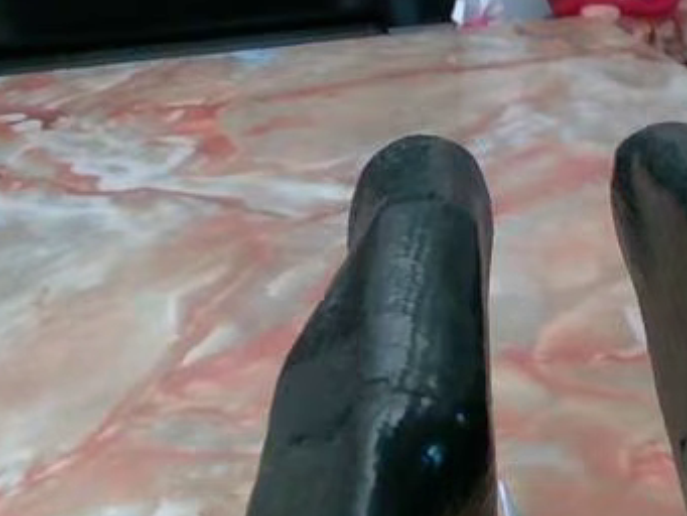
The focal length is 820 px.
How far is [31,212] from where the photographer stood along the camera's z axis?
1.659 feet

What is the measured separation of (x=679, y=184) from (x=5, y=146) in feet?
2.04

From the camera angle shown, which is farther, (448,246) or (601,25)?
(601,25)

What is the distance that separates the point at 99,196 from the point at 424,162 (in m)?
0.45

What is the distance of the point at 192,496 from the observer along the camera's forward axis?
27.6 cm

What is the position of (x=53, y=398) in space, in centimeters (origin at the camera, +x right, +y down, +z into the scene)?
(-11.0, 5.3, 33.5)

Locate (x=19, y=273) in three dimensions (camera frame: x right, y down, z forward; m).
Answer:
(-0.161, 0.007, 0.434)

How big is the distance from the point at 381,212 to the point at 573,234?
338 millimetres

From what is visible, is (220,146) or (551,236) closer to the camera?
(551,236)

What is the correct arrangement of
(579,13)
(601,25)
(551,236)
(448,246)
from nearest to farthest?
(448,246), (551,236), (601,25), (579,13)

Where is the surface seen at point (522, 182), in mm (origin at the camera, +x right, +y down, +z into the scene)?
(104, -43, 461)

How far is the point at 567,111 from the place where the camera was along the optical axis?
564 millimetres

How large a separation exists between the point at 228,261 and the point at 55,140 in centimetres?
27.2

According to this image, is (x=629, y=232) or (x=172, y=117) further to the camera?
(x=172, y=117)

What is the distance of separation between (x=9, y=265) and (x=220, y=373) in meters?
0.17

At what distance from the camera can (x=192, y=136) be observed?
0.60 meters

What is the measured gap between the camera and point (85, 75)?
800 millimetres

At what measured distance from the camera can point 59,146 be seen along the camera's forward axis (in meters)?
0.61

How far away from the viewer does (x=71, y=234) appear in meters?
0.47

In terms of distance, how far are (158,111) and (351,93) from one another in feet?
0.50

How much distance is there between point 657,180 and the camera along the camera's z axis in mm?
83

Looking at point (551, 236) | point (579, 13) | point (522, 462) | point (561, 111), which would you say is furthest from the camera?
point (579, 13)

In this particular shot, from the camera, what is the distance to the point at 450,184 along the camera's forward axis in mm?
84
